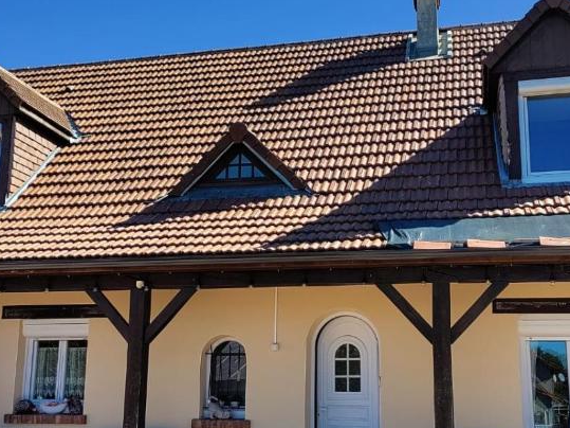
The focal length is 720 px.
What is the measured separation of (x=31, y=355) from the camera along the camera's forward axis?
10.0 m

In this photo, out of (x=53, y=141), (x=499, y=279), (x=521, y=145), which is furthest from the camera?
(x=53, y=141)

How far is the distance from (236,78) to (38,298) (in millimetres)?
4920

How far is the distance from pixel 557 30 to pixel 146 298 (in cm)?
609

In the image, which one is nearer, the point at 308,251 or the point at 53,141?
the point at 308,251

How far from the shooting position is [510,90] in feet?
30.0

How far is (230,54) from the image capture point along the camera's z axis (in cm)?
1319

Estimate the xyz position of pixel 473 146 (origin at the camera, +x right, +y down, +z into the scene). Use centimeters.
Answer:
(246, -87, 942)

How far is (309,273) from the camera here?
7868mm

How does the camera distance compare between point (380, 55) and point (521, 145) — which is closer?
point (521, 145)

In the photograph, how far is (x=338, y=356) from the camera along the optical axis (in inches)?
359

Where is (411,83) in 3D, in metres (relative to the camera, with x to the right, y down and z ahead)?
(1.94, -2.00, 11.09)

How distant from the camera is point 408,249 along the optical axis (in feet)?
23.4

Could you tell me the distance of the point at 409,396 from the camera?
8.57 meters

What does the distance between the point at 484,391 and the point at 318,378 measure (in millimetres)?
2041

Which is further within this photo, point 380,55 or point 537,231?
point 380,55

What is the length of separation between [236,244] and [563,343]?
4.03 meters

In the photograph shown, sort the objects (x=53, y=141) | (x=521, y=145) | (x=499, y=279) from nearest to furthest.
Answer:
(x=499, y=279)
(x=521, y=145)
(x=53, y=141)

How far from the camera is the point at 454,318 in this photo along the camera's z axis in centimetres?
838

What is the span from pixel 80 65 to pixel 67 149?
3.12 metres

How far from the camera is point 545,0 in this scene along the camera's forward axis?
9042 millimetres

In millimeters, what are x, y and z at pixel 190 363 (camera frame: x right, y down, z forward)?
(-1228, 1953, 9305)

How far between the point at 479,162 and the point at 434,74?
2.56 m
